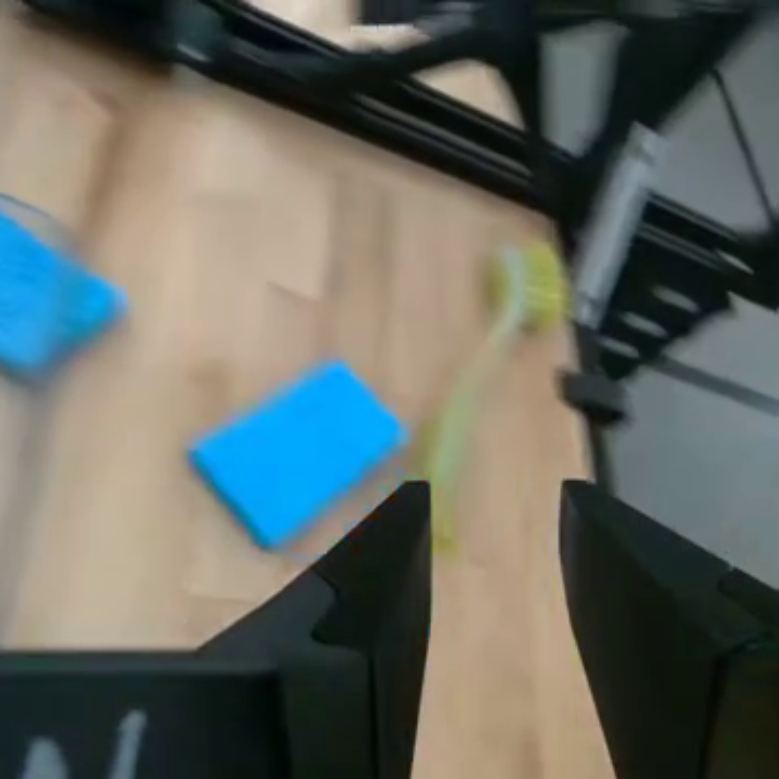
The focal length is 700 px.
gripper-closest of the yellow-green brush at (529, 273) and the blue sponge at (284, 457): the blue sponge
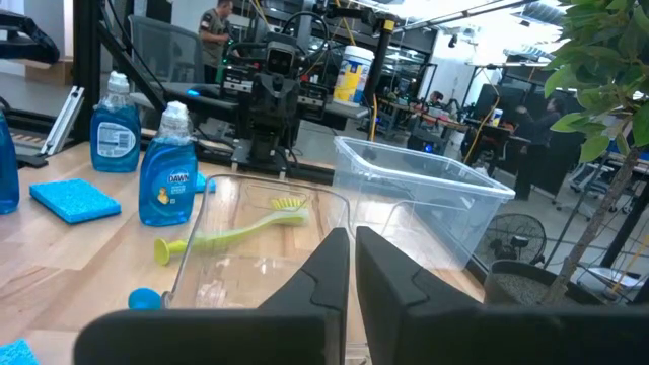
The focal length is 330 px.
gripper-closest of the small bin at (422, 199) and the yellow-green brush at (291, 214): the small bin
